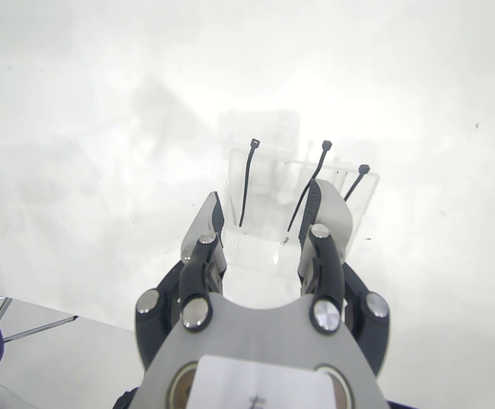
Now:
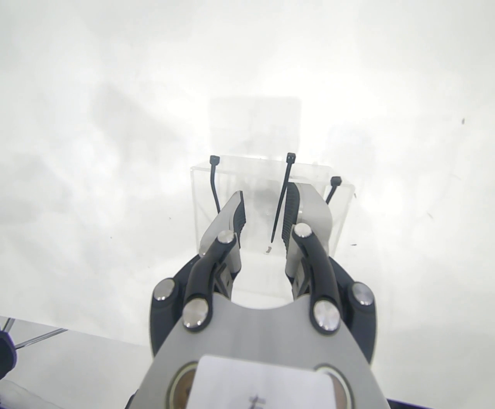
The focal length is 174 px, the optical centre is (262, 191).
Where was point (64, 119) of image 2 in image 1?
[105, 106]
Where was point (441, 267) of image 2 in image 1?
[450, 264]
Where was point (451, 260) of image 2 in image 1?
[460, 258]
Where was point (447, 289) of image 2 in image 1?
[455, 287]
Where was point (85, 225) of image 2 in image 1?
[110, 208]
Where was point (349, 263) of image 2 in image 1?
[362, 258]
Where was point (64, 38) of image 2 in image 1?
[115, 32]
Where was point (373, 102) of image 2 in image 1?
[395, 104]
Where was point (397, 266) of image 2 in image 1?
[408, 262]
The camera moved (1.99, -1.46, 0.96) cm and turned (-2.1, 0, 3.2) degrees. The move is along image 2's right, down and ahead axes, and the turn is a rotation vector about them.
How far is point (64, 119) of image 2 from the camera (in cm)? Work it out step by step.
Match in image 1: (105, 106)
Lens distortion: small
Corrected for the turn = (105, 106) rotated by (2.1, 0, -3.2) degrees = (97, 107)
Parallax in x = 97 − 64 = 33 px
Pixels from centre = 97 − 262 = -165 px
Depth = (focal length × move right − pixels from centre × move ahead) ÷ parallax = (174 × 1.99 − (-165) × 0.96) ÷ 33 = (346.26 − (-158.4)) ÷ 33 = 504.66 ÷ 33 = 15.3 cm
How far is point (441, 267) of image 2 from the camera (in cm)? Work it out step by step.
Match in image 1: (450, 264)
Lens distortion: small
Corrected for the turn = (450, 264) rotated by (2.1, 0, -3.2) degrees = (451, 246)
Parallax in y = 246 − 267 = -21 px
Pixels from centre = 246 − 191 = 55 px
Depth = (focal length × move down − pixels from centre × move ahead) ÷ parallax = (174 × (-1.46) − 55 × 0.96) ÷ (-21) = (-254.04 − 52.8) ÷ (-21) = -306.84 ÷ (-21) = 14.6 cm
